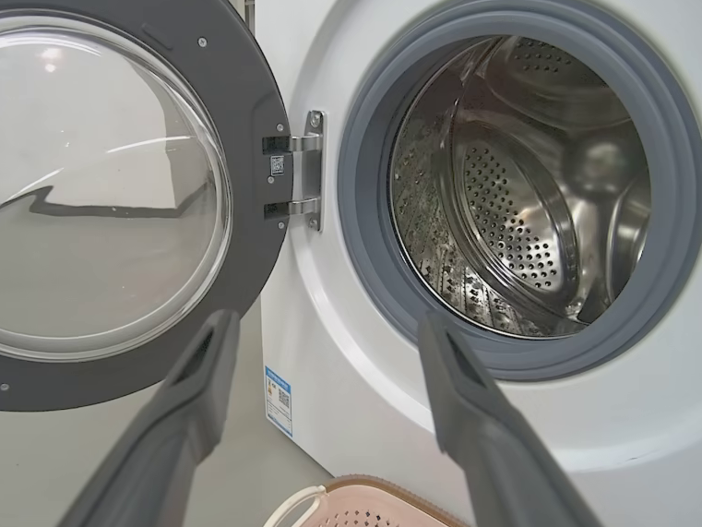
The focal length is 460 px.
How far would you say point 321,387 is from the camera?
0.622 m

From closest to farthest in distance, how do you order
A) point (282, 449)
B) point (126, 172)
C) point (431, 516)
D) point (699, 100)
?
point (699, 100)
point (126, 172)
point (431, 516)
point (282, 449)

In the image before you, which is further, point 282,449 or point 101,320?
point 282,449

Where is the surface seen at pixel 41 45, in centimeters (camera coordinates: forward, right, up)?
(33.8, -24.3, 17.1)

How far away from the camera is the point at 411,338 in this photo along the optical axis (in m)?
0.509

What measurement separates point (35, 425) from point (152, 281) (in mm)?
517

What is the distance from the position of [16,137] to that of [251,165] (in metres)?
0.213

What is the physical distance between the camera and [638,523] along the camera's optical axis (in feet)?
1.193

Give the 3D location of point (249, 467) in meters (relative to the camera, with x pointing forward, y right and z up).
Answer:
(0.696, -0.164, -0.327)

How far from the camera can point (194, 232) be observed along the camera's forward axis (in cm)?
46.0

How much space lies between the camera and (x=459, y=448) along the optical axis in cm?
8.2

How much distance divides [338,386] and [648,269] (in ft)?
1.243

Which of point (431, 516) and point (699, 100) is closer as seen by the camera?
point (699, 100)

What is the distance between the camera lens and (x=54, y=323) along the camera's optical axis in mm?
407

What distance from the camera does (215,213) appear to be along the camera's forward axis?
1.535 feet

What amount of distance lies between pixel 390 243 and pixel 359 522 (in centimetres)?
34.8

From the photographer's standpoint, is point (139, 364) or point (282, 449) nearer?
point (139, 364)

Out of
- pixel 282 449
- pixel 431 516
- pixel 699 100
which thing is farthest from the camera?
pixel 282 449

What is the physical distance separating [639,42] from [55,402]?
588 millimetres

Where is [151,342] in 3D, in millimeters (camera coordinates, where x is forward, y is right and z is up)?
(474, -219, -87)

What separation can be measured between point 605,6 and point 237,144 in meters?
0.325

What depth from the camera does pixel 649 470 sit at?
1.141ft

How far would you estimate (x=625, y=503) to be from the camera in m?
0.366
